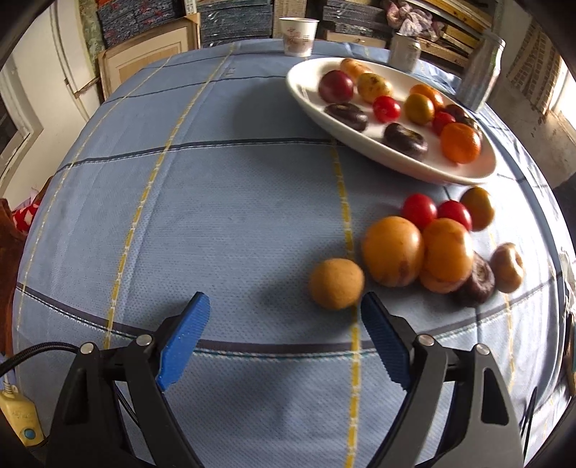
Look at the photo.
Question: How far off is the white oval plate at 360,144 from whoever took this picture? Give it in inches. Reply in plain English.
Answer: Relative to the camera, the white oval plate at 360,144 sits at a depth of 5.5 in.

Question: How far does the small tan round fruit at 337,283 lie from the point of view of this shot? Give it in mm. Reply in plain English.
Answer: Along the camera's viewing axis, the small tan round fruit at 337,283 is 103 mm out.

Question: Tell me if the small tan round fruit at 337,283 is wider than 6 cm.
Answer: No.

